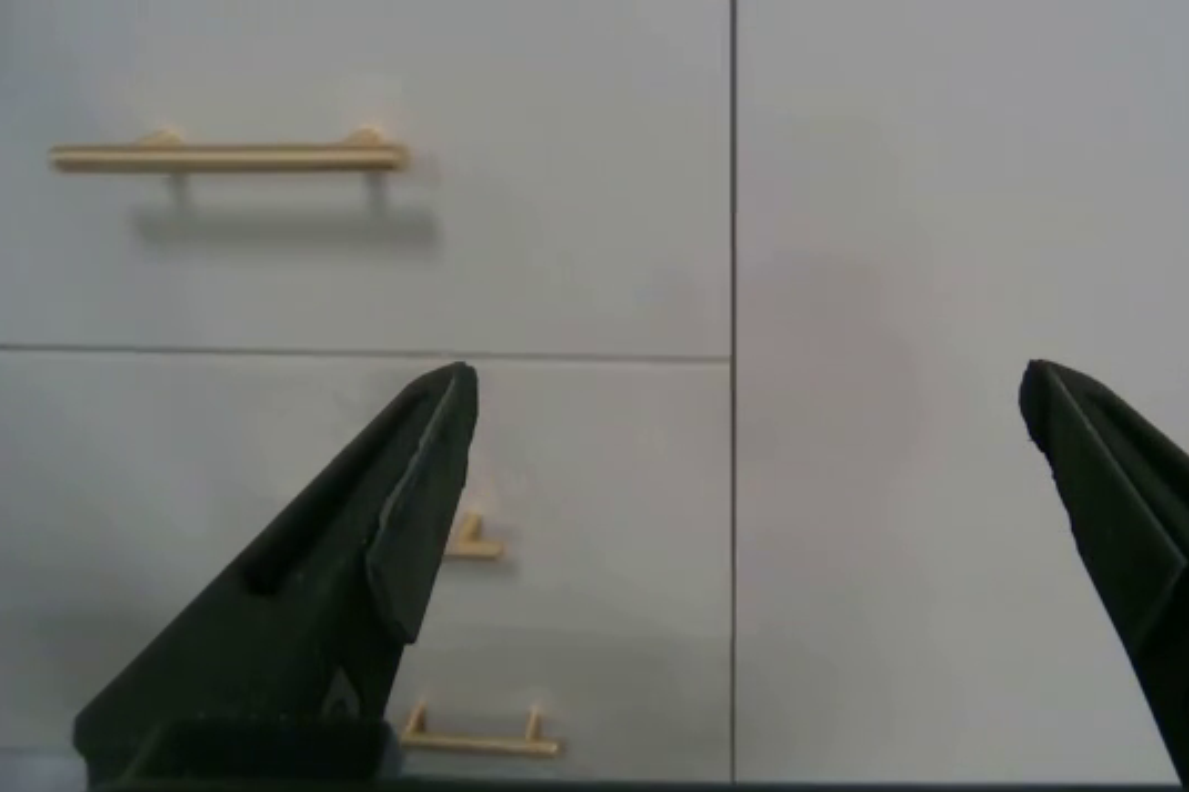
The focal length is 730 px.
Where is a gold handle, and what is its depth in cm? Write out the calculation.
Pixel: (158, 154)
Edges: (49, 150), (407, 150)
Span in pixels = 407 - 49 = 358 px
True span ≈ 15.4 cm
Depth = focal length × true span / span in pixels = 730 × 15.4 / 358 = 31.4 cm
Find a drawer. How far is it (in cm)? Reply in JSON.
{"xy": [537, 247], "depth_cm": 35.6}
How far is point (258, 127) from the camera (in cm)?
32.0
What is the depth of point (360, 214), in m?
0.346
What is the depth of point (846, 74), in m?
0.302
